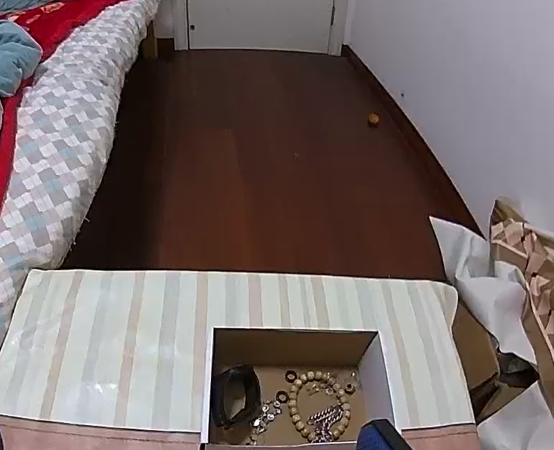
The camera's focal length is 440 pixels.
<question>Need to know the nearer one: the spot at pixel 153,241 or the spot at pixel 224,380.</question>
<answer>The spot at pixel 224,380</answer>
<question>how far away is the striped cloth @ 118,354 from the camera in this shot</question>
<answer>Around 447 mm</answer>
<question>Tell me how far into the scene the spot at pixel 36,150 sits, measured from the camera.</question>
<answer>Around 667 mm</answer>
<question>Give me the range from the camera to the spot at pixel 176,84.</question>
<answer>Around 1940 mm</answer>
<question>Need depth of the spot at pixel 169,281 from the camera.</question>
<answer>Around 534 mm</answer>
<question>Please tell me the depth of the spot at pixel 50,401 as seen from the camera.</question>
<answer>Around 390 mm</answer>
